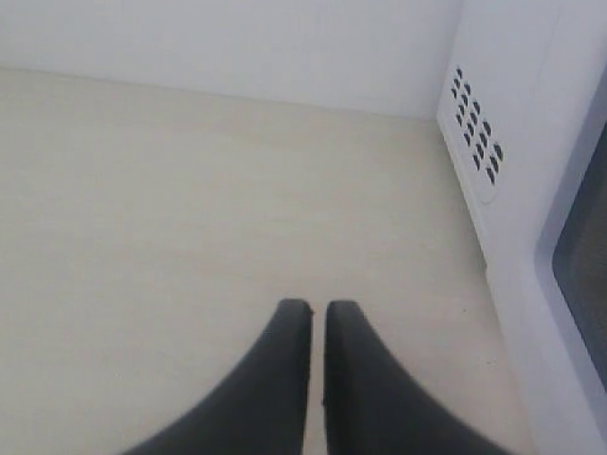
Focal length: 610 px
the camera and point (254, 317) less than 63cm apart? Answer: Yes.
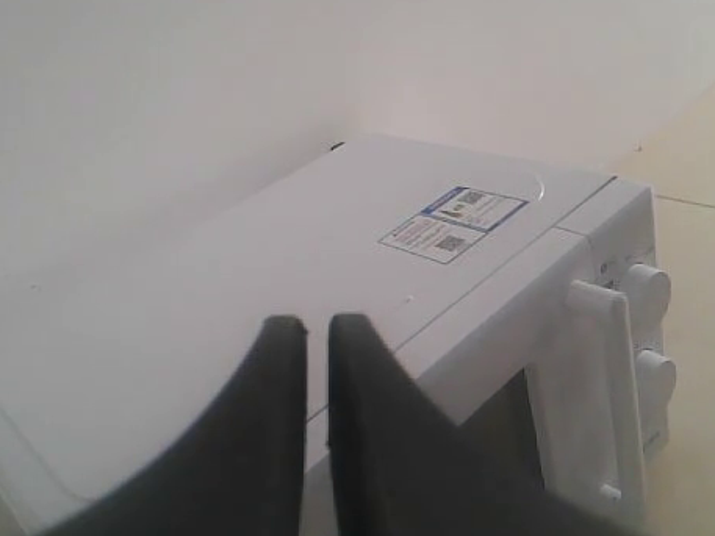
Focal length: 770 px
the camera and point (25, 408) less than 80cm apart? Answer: Yes.
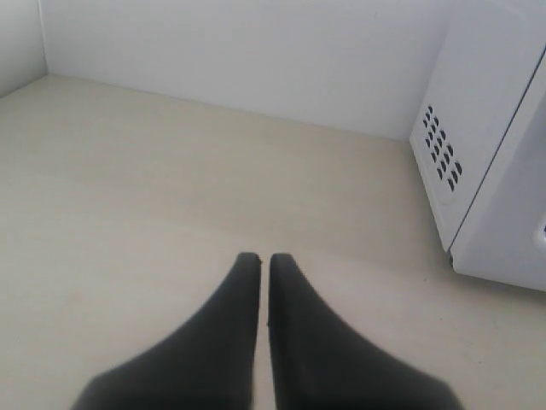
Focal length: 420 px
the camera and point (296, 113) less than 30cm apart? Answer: No.
